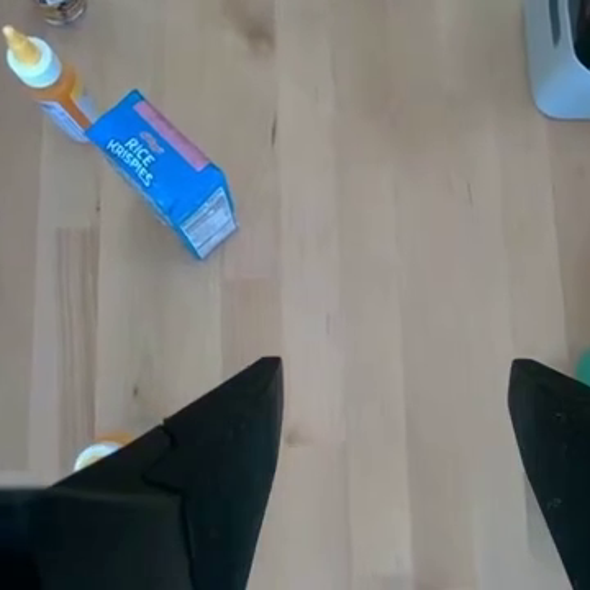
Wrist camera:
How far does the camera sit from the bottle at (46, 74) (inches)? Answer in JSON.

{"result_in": 13.3}

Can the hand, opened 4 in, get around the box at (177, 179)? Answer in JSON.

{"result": true}

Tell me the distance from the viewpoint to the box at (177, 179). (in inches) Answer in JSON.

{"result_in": 11.9}

